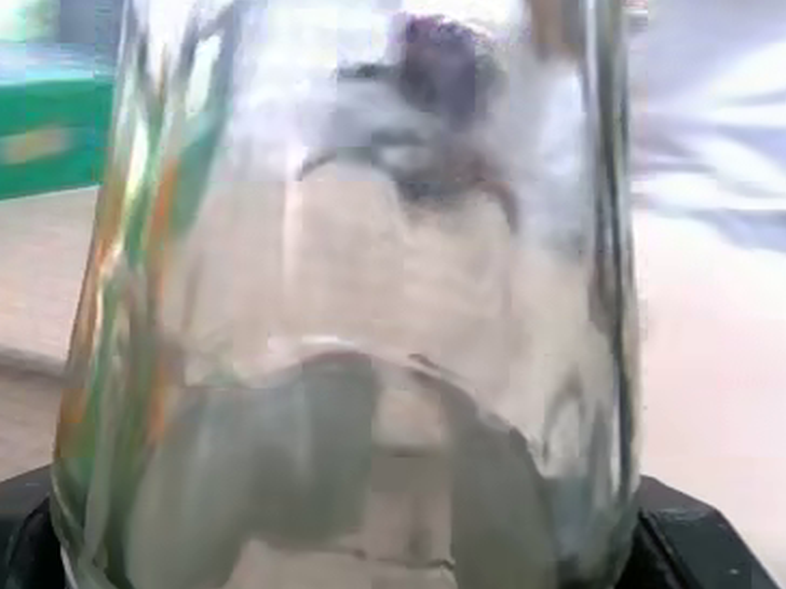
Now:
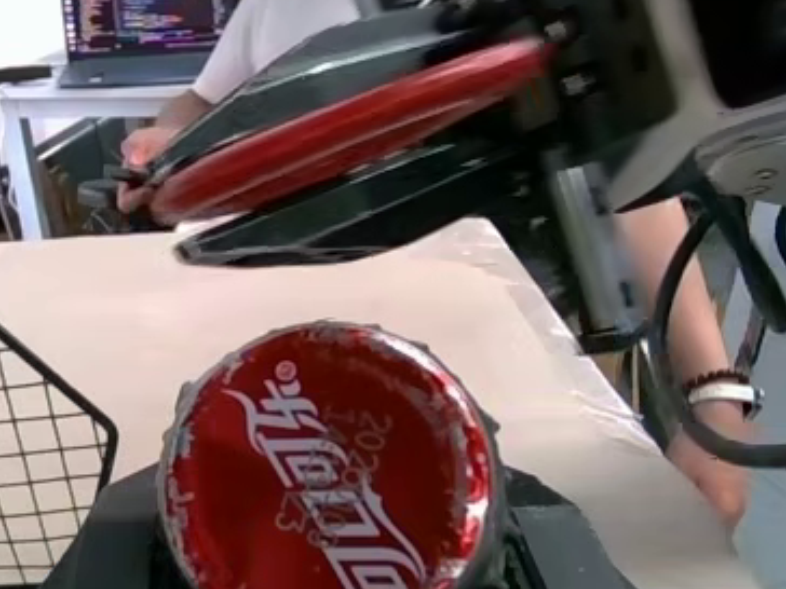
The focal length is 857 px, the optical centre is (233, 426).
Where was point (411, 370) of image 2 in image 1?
moved
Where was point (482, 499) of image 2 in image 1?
moved
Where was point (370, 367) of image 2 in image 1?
moved
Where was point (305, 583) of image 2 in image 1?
moved
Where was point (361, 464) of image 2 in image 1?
moved
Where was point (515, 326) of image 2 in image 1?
out of view
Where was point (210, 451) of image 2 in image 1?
moved
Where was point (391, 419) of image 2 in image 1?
moved
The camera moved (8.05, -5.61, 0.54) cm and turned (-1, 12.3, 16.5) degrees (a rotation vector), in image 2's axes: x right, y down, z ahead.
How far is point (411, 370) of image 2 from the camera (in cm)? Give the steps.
Same point in image 1: it moved, so can't triangulate
Depth: about 7.1 cm
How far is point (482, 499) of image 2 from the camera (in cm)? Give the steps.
Same point in image 1: it moved, so can't triangulate
Depth: about 6.6 cm
